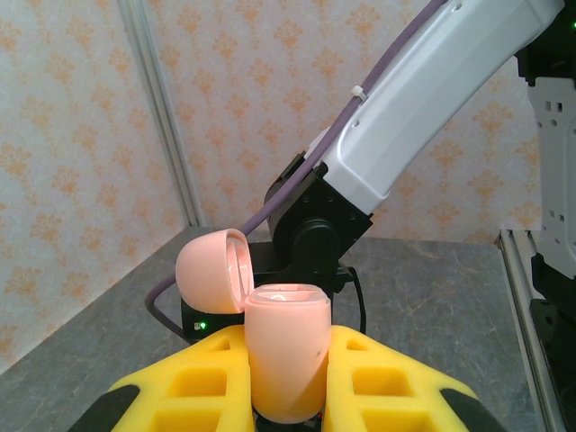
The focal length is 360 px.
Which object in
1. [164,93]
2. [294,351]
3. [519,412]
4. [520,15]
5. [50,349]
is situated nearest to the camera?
[294,351]

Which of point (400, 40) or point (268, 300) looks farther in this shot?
point (400, 40)

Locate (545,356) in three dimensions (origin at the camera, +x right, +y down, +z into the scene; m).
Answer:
(0.310, 0.166, 0.415)

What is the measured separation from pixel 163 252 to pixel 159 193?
0.153 metres

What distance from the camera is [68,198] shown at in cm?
65.8

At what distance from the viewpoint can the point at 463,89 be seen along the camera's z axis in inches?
9.15

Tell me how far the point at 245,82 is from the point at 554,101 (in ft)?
1.933

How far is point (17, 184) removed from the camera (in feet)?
1.891

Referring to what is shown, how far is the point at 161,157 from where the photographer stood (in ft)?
2.857

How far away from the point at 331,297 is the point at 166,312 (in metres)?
0.428

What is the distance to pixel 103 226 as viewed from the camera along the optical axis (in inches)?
28.62

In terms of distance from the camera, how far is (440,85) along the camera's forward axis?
229mm

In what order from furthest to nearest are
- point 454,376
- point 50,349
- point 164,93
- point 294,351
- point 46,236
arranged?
point 164,93, point 46,236, point 50,349, point 454,376, point 294,351

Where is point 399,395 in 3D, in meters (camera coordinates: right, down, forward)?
(0.022, 0.034, 0.067)

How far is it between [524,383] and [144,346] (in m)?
0.508

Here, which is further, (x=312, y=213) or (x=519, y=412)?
(x=519, y=412)

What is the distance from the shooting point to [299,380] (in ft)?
0.241

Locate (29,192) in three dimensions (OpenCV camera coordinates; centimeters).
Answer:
(-43.1, -4.2, 59.4)

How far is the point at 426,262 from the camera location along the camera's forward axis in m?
0.627

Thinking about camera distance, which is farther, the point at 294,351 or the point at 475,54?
the point at 475,54

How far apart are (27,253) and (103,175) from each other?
0.672 ft

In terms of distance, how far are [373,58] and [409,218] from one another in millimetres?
324

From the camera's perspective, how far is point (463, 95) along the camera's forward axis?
0.768ft
